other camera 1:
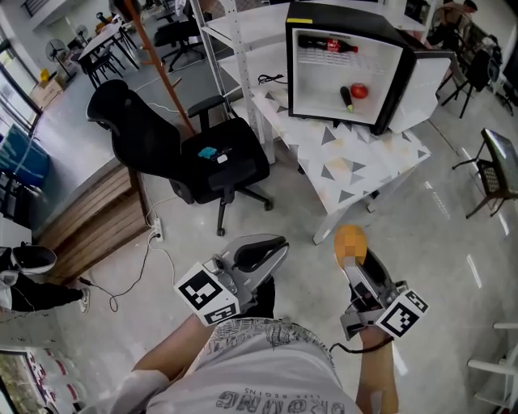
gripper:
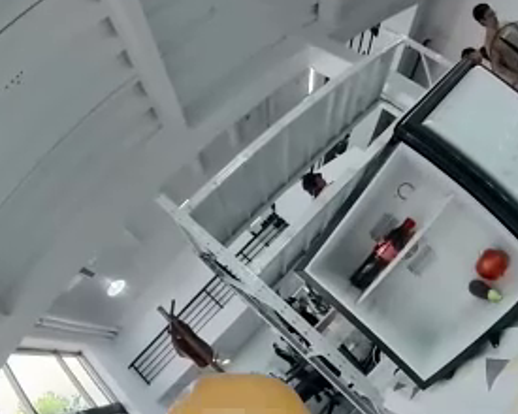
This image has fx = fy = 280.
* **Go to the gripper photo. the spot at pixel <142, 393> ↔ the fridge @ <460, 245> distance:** 6.90 m
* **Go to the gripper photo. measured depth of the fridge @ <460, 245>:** 0.71 m
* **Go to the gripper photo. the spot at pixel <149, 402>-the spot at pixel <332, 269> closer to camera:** the spot at pixel <332, 269>
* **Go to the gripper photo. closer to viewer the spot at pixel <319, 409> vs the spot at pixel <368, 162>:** the spot at pixel <368, 162>
